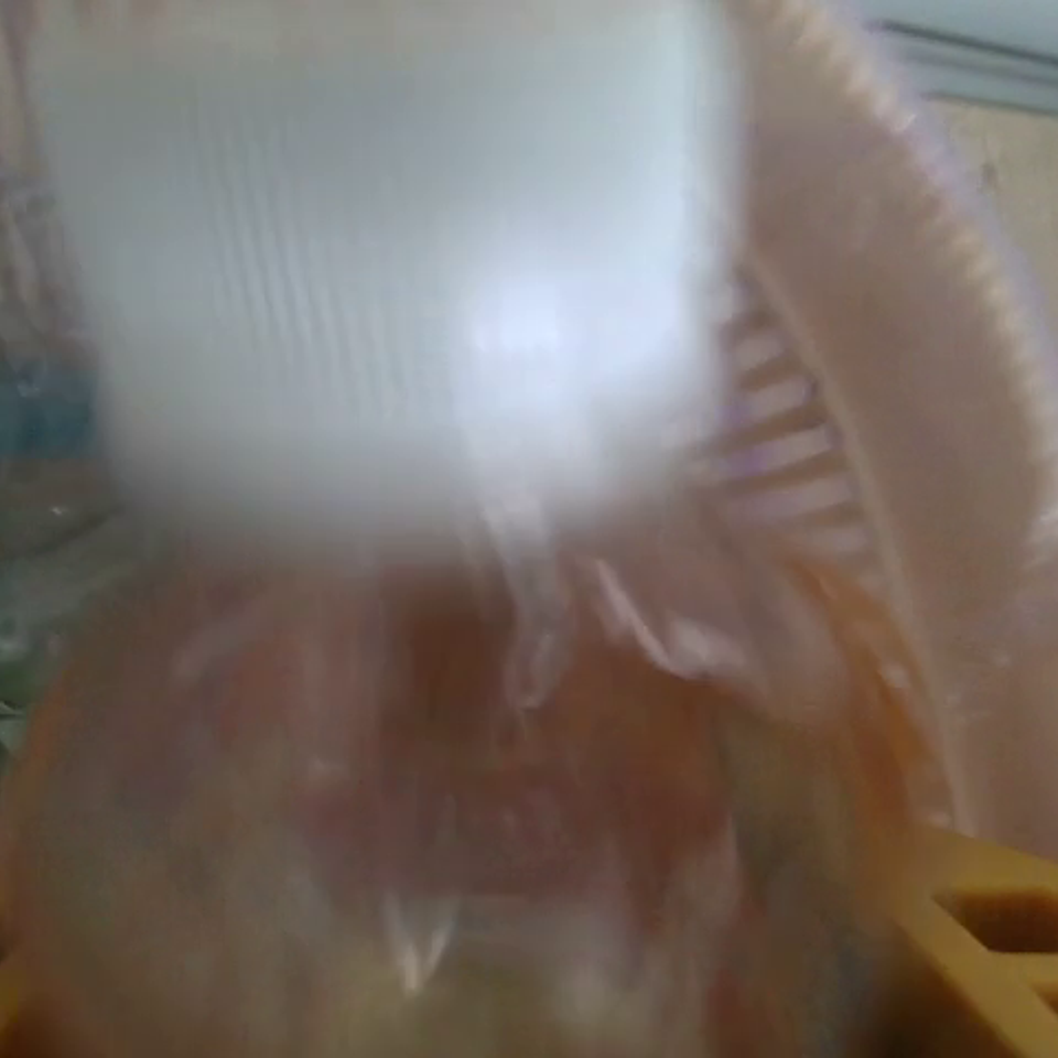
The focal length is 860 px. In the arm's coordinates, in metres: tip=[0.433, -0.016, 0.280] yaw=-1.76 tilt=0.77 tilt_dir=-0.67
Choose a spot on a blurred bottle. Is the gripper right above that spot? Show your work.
Blurred bottle: at (441, 772)
Spot straight below the gripper: (483, 836)
Offset right in the picture: about -0.016 m
Offset up in the picture: about 0.009 m
Picture right, in the arm's axes = (cos(yaw), sin(yaw)) = (cos(-1.76), sin(-1.76)) = (-0.188, -0.982)
Picture up, in the arm's axes = (-sin(yaw), cos(yaw)) = (0.982, -0.188)
Move = offset right * picture right + offset up * picture up = -0.016 * (-0.188, -0.982) + 0.009 * (0.982, -0.188) = (0.012, 0.014) m
New position = tip + move = (0.433, -0.016) + (0.012, 0.014) = (0.445, -0.002) m
Distance to move = sqrt(0.012^2 + 0.014^2) = 0.018 m
Lined up (within 0.02 m)? 0.018 < 0.02, so yes
